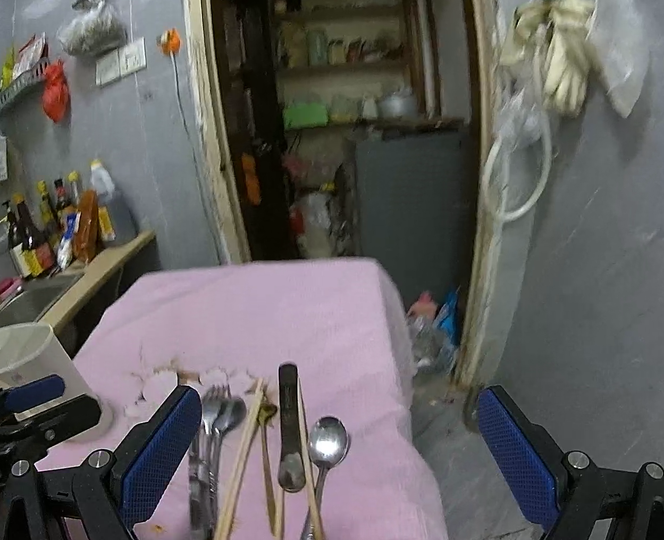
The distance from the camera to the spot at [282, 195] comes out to 1.575 metres.
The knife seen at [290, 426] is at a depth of 0.274 metres.
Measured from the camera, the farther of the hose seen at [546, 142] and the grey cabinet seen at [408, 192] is the grey cabinet.
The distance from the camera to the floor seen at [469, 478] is 0.798 metres.
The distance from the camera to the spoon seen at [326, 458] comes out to 0.234 metres.
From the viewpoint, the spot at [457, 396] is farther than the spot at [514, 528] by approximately 0.482 metres.
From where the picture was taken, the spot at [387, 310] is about 0.451 metres away.
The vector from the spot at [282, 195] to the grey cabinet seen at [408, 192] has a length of 0.684 metres.
